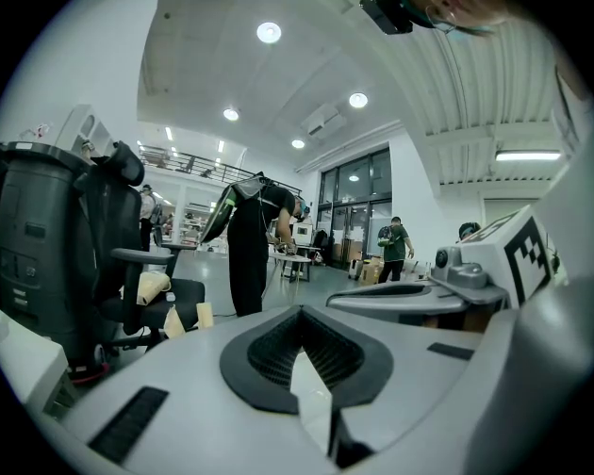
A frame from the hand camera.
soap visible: nope
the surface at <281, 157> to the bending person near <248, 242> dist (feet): 23.7
